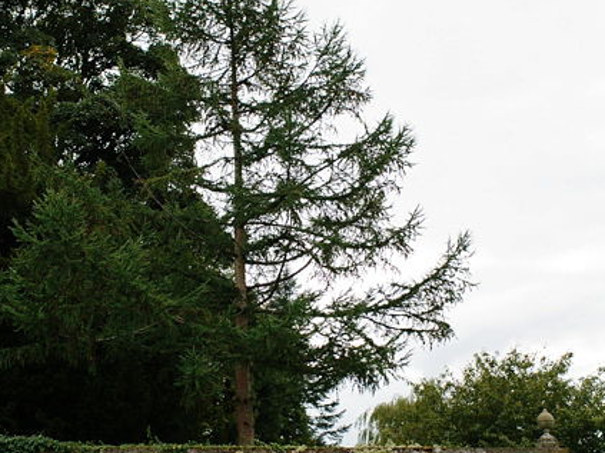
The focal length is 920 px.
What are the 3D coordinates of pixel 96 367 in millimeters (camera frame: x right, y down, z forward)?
(-3550, 2436, 15728)

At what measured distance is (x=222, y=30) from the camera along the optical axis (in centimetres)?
1683

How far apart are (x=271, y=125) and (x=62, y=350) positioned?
527cm

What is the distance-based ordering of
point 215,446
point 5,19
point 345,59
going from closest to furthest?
point 215,446 → point 345,59 → point 5,19

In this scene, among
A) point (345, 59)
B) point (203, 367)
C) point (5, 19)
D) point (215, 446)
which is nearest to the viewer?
point (215, 446)

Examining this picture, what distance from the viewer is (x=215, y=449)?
1091 centimetres

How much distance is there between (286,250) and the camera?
16062 mm

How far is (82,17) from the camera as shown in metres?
27.6

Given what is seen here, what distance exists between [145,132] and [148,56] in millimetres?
11081

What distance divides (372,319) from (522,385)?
13.5 meters

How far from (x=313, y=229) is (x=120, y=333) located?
3.74 metres

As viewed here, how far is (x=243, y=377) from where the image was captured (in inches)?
608

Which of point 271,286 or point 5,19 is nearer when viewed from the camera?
point 271,286

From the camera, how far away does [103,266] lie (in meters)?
13.4

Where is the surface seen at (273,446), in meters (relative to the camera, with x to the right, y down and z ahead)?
(-0.35, 2.65, 11.08)

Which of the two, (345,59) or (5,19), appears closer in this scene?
(345,59)

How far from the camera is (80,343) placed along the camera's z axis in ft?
46.6

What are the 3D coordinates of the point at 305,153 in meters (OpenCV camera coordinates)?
(0.04, -1.26, 16.04)

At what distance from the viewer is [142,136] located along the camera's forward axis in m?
16.3

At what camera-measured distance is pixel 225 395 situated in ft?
67.5

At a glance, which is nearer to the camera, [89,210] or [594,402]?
[89,210]

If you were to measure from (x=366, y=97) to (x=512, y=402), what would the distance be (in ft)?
45.4

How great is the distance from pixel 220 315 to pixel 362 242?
2.78 m
